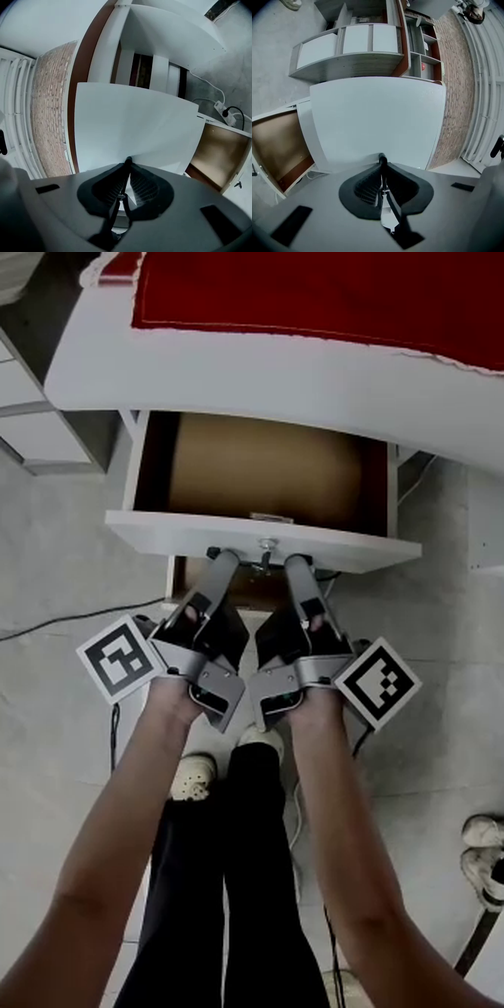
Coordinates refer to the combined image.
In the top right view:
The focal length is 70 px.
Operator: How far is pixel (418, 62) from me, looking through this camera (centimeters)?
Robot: That's 51.6cm.
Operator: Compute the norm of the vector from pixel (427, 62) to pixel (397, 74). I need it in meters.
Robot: 0.592m or so.
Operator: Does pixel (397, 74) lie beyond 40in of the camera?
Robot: no
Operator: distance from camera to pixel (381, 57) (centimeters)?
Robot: About 30.7cm from the camera.
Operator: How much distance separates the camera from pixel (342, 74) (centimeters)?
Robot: Close to 51.0cm.
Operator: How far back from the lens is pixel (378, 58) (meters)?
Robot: The camera is 0.317m from pixel (378, 58).
